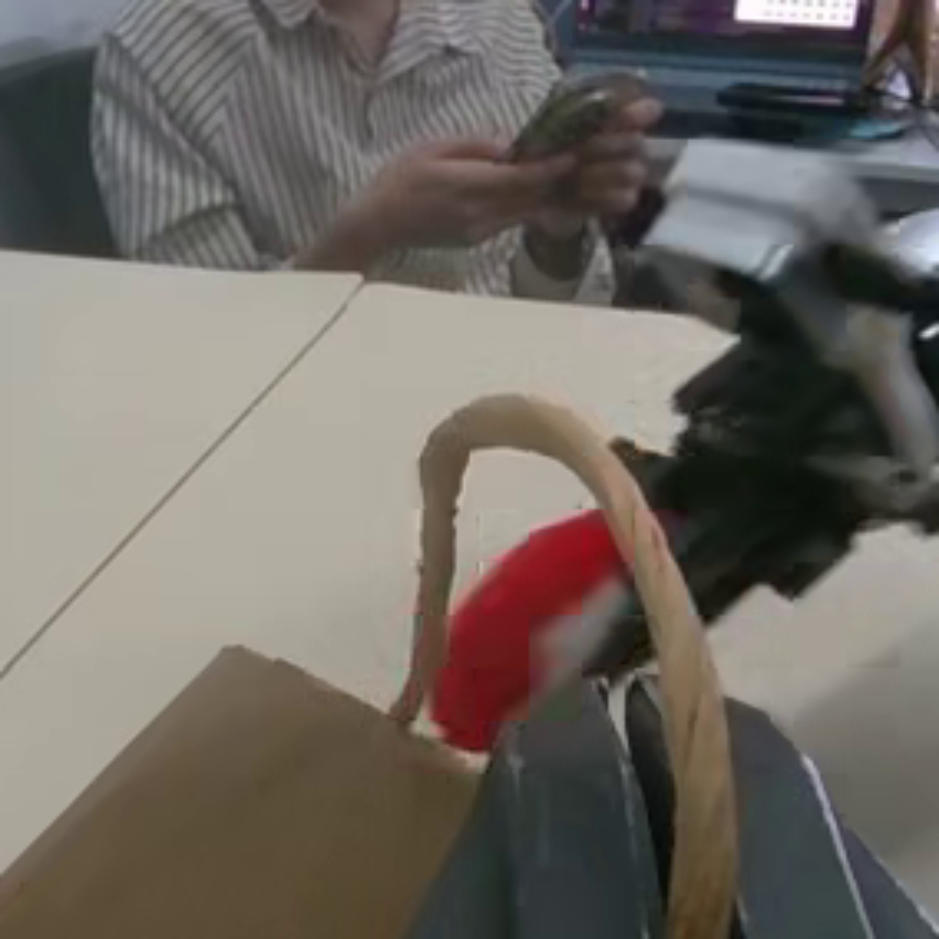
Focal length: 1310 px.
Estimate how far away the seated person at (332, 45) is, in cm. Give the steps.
Real size ~ 34.7 cm
Endpoints: (111, 24), (558, 67)
Size in pixels = sqrt((558 - 111)**2 + (67 - 24)**2) = 449 px
Depth = focal length * real size / size in pixels = 1310 * 34.7 / 449 = 101.2 cm
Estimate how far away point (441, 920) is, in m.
0.07
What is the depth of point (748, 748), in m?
0.08
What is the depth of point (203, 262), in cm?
96.3
